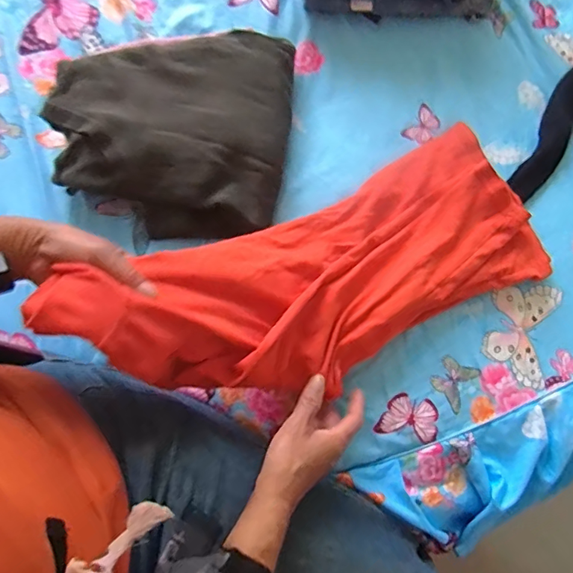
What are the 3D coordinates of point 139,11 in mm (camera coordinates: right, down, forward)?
(-207, -388, 643)

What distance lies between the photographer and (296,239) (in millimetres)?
536

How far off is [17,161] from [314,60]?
421mm

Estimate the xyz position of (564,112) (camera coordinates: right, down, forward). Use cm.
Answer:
(37.2, -23.3, 61.2)

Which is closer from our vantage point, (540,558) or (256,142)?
(256,142)

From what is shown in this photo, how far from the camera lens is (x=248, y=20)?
25.38 inches

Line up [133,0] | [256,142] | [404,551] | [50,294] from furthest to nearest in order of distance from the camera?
[133,0] > [256,142] > [404,551] > [50,294]

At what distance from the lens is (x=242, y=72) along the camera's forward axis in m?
0.568

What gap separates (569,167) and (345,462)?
1.562 ft

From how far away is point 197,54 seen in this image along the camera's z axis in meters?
0.570

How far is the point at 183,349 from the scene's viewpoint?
420mm

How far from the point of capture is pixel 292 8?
65.6cm

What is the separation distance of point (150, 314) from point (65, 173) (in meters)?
0.264

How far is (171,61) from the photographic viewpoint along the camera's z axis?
565mm

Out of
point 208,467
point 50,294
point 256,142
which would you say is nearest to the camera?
point 50,294

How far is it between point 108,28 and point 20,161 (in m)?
0.226

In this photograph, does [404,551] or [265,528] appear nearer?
[265,528]

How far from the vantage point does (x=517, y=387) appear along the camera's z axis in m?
0.545

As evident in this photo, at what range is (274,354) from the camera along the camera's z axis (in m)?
0.470

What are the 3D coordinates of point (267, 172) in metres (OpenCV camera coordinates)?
(-0.023, -0.140, 0.561)

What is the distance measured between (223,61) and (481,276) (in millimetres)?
413

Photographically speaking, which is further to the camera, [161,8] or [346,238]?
[161,8]

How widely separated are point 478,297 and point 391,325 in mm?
132
